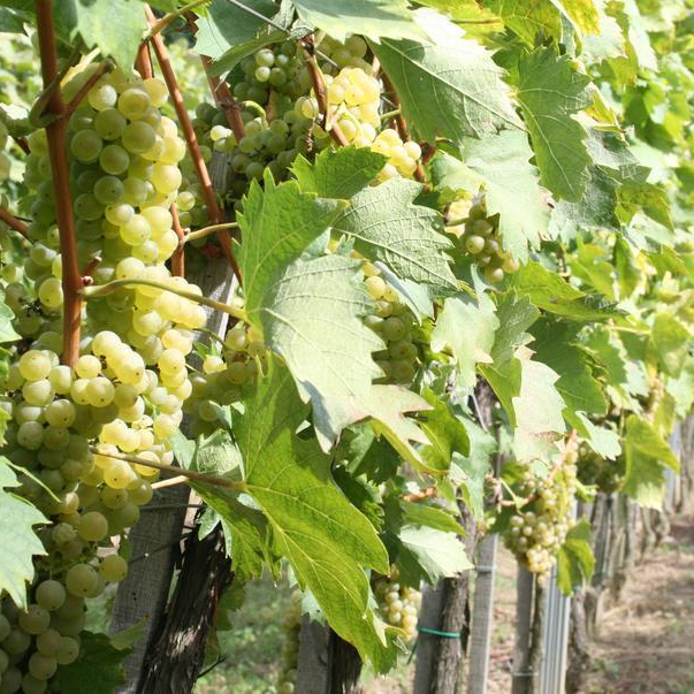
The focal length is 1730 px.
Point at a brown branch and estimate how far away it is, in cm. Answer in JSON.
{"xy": [191, 144], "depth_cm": 87.4}
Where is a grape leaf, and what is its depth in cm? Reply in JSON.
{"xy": [311, 510], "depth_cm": 81.3}
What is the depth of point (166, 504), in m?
0.987
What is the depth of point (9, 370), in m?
0.801
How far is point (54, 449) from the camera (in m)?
0.799
